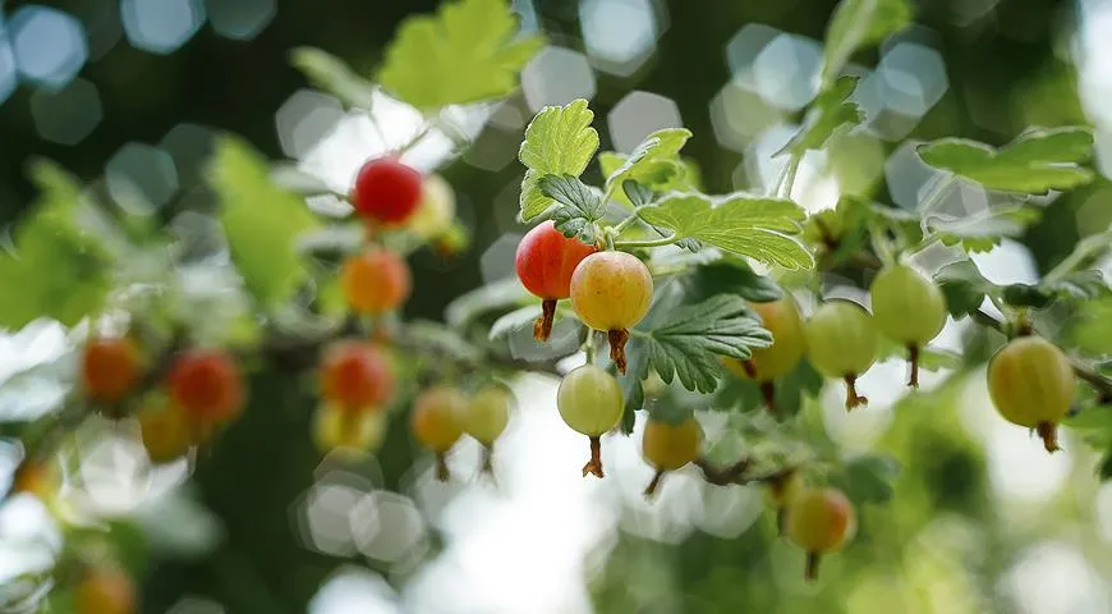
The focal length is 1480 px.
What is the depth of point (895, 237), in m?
0.291
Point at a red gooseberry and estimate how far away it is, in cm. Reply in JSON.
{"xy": [548, 269], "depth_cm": 24.9}
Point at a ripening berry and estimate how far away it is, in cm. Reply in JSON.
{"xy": [908, 311], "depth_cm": 26.9}
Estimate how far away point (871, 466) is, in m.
0.338
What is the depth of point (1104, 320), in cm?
31.0
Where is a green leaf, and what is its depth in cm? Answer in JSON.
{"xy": [1018, 160], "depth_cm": 27.3}
